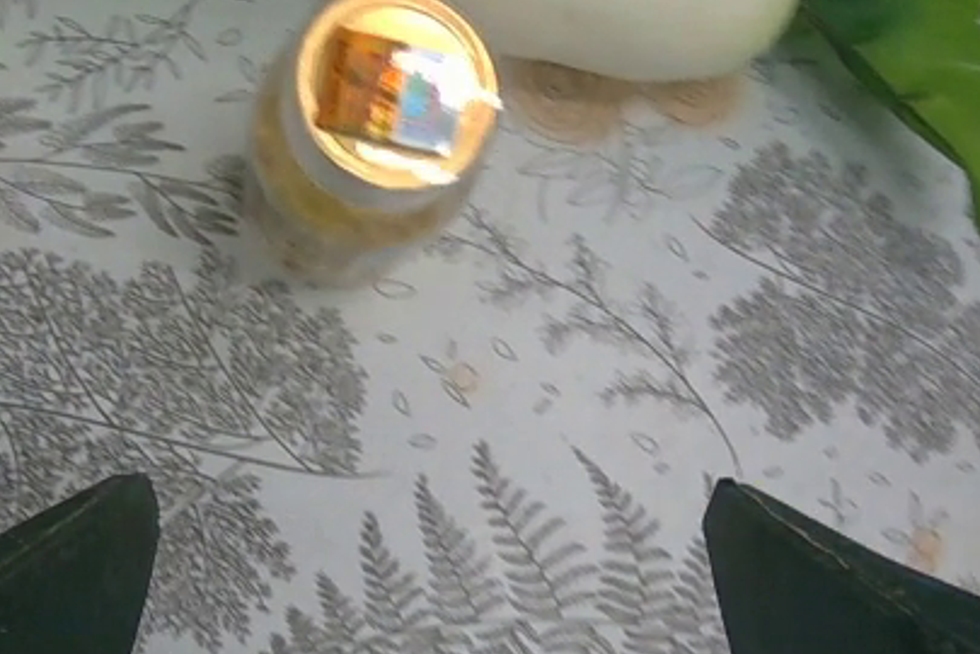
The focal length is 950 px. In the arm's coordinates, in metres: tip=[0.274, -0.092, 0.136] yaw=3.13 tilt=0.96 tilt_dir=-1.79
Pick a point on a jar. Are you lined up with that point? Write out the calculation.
Jar: at (376, 115)
Going straight down, the gripper lands at: (321, 480)
Offset right in the picture ≈ -0.006 m (measured parallel to the ground, though from here the point appears right of the landing spot)
Offset up in the picture ≈ 0.067 m
Picture right, in the arm's axes = (cos(yaw), sin(yaw)) = (cos(3.13), sin(3.13)) = (-1.000, 0.012)
Picture up, in the arm's axes = (-sin(yaw), cos(yaw)) = (-0.012, -1.000)
Move = offset right · picture right + offset up · picture up = -0.006 · (-1.000, 0.012) + 0.067 · (-0.012, -1.000) = (0.005, -0.067) m
Goal = tip + move = (0.274, -0.092) + (0.005, -0.067) = (0.279, -0.159) m
Distance to move = √(0.005² + (-0.067)²) = 0.067 m
Lined up (within 0.02 m)? 0.067 ≥ 0.02, so no
